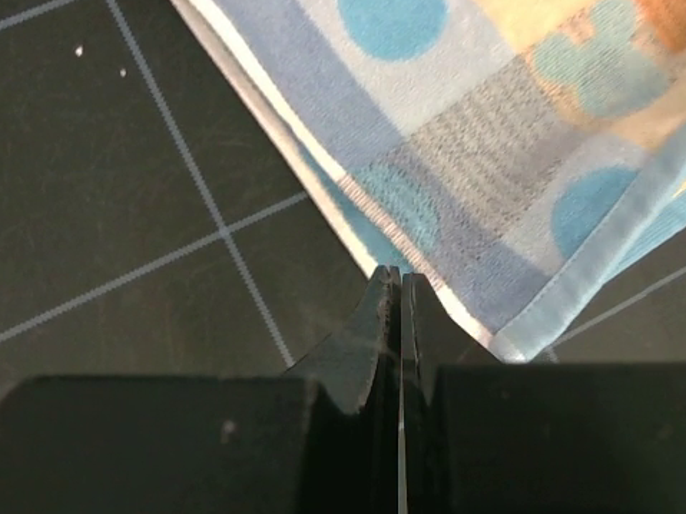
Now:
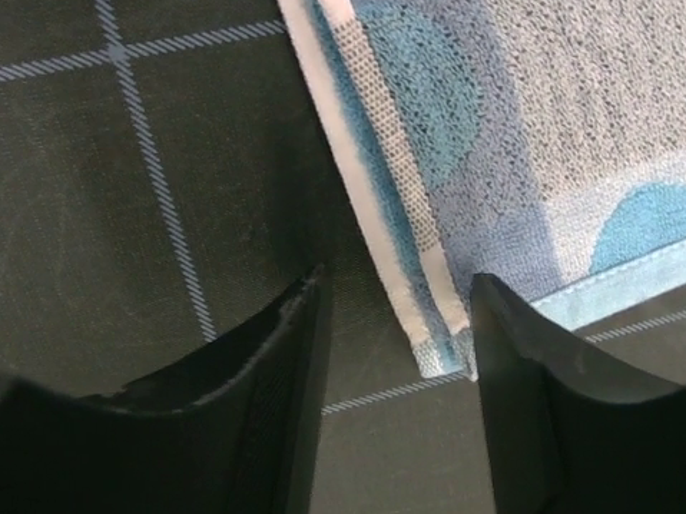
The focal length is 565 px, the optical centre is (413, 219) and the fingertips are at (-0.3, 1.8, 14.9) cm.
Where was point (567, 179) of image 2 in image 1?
[507, 219]
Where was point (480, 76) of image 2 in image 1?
[425, 187]
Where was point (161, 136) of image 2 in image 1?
[254, 271]
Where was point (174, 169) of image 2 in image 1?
[264, 288]
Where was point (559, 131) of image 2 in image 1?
[485, 199]
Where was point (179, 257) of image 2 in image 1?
[274, 336]
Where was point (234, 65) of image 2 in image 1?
[285, 221]
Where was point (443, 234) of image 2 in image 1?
[446, 280]
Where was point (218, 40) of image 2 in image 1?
[274, 210]
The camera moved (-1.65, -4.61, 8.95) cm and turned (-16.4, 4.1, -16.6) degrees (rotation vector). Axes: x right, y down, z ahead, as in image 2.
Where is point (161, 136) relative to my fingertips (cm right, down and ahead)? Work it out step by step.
Match in image 1: (254, 271)
Lens distortion: small
Corrected for the turn = (254, 271) rotated by (16.4, -4.1, 16.6) degrees = (220, 52)
Parallax in y = 52 - 136 = -84 px
Pixels from centre = 52 - 219 = -167 px
Depth = (focal length × move down - pixels from centre × move ahead) / parallax = (565 × (-4.61) - (-167) × 8.95) / (-84) = (-2604.65 - (-1494.65)) / (-84) = -1110 / (-84) = 13.2 cm
Right of the camera = (x - centre x) × depth / focal length = (161 - 413) × 13.2 / 565 = -5.9 cm
Down from the camera = (y - centre y) × depth / focal length = (136 - 219) × 13.2 / 565 = -1.9 cm
Offset = (right, down, depth) - fingertips = (-5.9, -1.9, 13.2) - (-0.3, 1.8, 14.9) = (-5.6, -3.7, -1.7) cm
Between the fingers? no
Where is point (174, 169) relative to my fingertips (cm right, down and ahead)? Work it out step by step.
Match in image 1: (264, 288)
Lens distortion: small
Corrected for the turn = (264, 288) rotated by (16.4, -4.1, 16.6) degrees = (227, 73)
Parallax in y = 73 - 169 = -96 px
Pixels from centre = 73 - 219 = -146 px
Depth = (focal length × move down - pixels from centre × move ahead) / parallax = (565 × (-4.61) - (-146) × 8.95) / (-96) = (-2604.65 - (-1306.7)) / (-96) = -1297.95 / (-96) = 13.5 cm
Right of the camera = (x - centre x) × depth / focal length = (174 - 413) × 13.5 / 565 = -5.7 cm
Down from the camera = (y - centre y) × depth / focal length = (169 - 219) × 13.5 / 565 = -1.2 cm
Offset = (right, down, depth) - fingertips = (-5.7, -1.2, 13.5) - (-0.3, 1.8, 14.9) = (-5.4, -3.0, -1.4) cm
Between the fingers? no
